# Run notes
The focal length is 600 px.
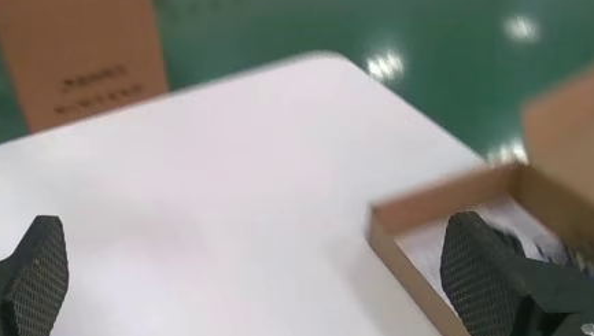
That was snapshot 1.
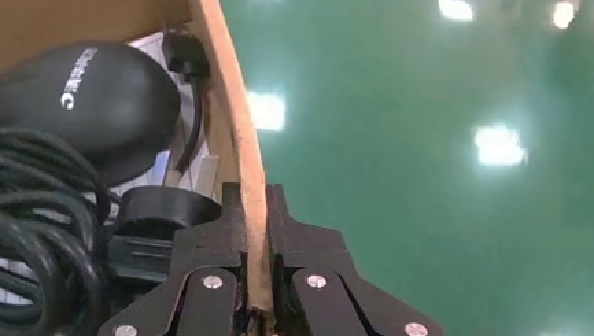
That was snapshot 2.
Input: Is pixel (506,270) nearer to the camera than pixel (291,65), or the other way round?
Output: Between pixel (506,270) and pixel (291,65), the nearer to the camera turns out to be pixel (506,270).
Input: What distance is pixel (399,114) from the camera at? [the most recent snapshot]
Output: In camera coordinates, pixel (399,114) has a depth of 49.3 cm.
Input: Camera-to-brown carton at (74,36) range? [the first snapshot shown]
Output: By my estimate, the brown carton at (74,36) is 163.0 cm from the camera.
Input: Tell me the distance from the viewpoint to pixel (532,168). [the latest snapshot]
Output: The picture puts pixel (532,168) at a depth of 48.5 cm.
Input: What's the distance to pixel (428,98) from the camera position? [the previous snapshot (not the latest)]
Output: Looking through the camera, pixel (428,98) is about 250.2 cm away.
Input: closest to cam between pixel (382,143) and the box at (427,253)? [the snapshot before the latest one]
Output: Comparing pixel (382,143) and the box at (427,253), the smaller distance from the camera belongs to the box at (427,253).
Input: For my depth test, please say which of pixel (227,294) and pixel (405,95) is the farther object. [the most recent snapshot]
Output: Of pixel (227,294) and pixel (405,95), the one sitting further away is pixel (405,95).
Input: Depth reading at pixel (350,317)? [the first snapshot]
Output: The scene depth at pixel (350,317) is 54.9 cm.
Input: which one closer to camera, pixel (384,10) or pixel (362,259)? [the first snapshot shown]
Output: Of pixel (384,10) and pixel (362,259), the lower depth value goes to pixel (362,259).
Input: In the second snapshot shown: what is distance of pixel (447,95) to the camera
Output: Pixel (447,95) appears at a camera distance of 52.0 cm.
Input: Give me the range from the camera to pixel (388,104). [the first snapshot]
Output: The depth of pixel (388,104) is 80.2 cm.
